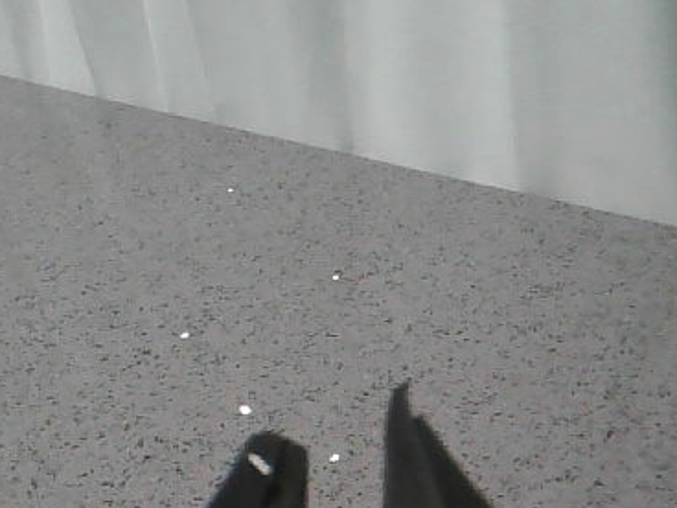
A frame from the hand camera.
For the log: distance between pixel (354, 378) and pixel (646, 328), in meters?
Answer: 0.155 m
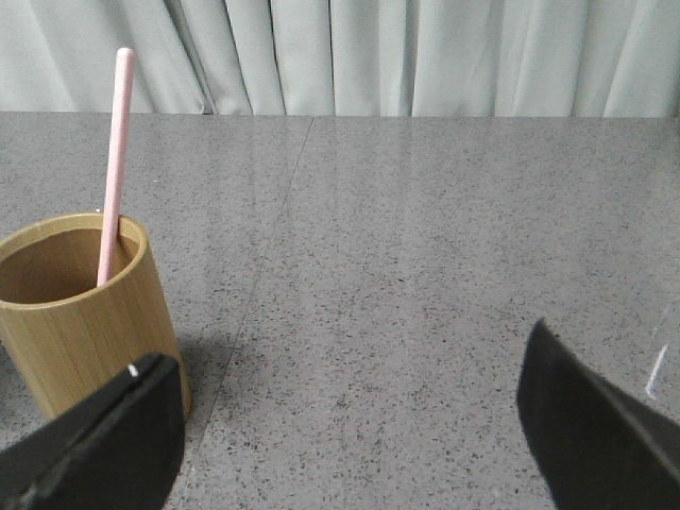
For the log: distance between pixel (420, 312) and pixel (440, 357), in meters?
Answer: 0.047 m
